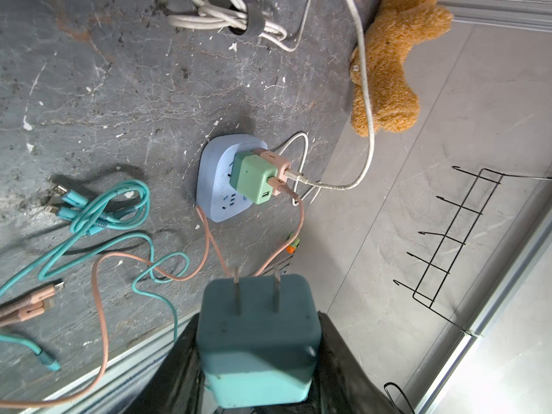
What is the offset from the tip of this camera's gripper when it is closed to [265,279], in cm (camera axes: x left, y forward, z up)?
(-0.2, -0.8, 2.1)

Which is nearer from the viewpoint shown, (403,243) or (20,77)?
(20,77)

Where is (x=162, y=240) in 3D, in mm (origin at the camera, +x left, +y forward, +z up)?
(131, 259, -35)

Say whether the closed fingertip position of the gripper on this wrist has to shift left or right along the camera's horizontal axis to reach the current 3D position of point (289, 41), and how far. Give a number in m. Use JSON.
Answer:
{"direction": "right", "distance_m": 0.023}

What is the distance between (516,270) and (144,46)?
0.766 meters

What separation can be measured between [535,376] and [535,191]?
377 millimetres

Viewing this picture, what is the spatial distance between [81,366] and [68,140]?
0.771ft

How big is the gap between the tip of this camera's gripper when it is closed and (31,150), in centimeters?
16.9

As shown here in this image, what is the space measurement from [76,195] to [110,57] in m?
0.092

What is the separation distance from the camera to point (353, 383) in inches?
2.72

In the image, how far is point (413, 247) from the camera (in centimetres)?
65.2

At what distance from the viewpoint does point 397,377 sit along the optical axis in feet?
2.234

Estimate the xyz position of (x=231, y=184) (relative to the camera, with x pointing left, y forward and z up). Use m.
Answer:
(0.052, 0.265, 0.025)

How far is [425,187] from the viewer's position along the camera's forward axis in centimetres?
63.7

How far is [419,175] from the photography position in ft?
2.106

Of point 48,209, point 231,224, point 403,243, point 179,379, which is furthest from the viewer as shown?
point 403,243

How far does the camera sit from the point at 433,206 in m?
0.630

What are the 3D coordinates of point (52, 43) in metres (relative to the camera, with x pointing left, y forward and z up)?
(0.127, 0.119, 0.087)

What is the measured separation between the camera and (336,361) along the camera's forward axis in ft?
0.247

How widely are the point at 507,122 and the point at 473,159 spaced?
0.307 feet

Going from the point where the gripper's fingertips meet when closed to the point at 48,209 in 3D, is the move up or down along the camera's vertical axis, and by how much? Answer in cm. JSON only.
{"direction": "up", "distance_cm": 4.5}

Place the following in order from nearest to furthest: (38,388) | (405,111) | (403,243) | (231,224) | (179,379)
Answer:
(179,379) → (38,388) → (231,224) → (405,111) → (403,243)

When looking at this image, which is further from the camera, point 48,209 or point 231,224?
point 231,224

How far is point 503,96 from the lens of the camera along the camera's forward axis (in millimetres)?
562

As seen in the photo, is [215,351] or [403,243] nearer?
[215,351]

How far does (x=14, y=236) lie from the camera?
143 mm
